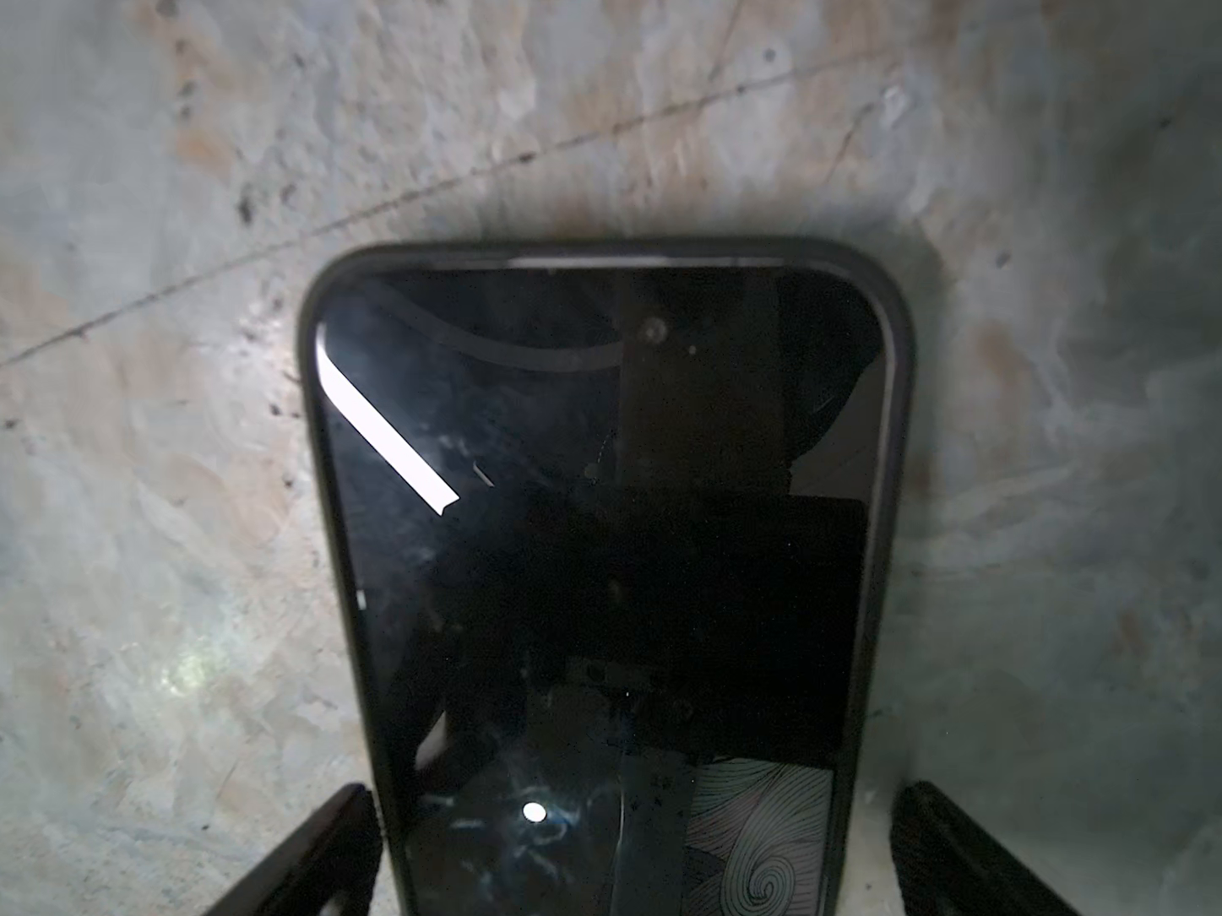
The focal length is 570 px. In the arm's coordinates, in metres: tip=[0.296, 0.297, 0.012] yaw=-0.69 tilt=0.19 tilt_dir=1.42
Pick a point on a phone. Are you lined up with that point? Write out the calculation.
Phone: pixel (644, 849)
Going straight down, the gripper lands at: (624, 817)
Offset right in the picture ~ 0.004 m
Offset up in the picture ~ -0.005 m
Picture right, in the arm's axes = (cos(yaw), sin(yaw)) = (cos(-0.69), sin(-0.69)) = (0.771, -0.637)
Picture up, in the arm's axes = (-sin(yaw), cos(yaw)) = (0.637, 0.771)
Move = offset right * picture right + offset up * picture up = 0.004 * (0.771, -0.637) + (-0.005) * (0.637, 0.771) = (0.000, -0.006) m
Target = tip + move = (0.296, 0.297) + (0.000, -0.006) = (0.296, 0.291) m
Distance to move = sqrt(0.000**2 + (-0.006)**2) = 0.006 m
Lined up (within 0.02 m)? 0.006 < 0.02, so yes
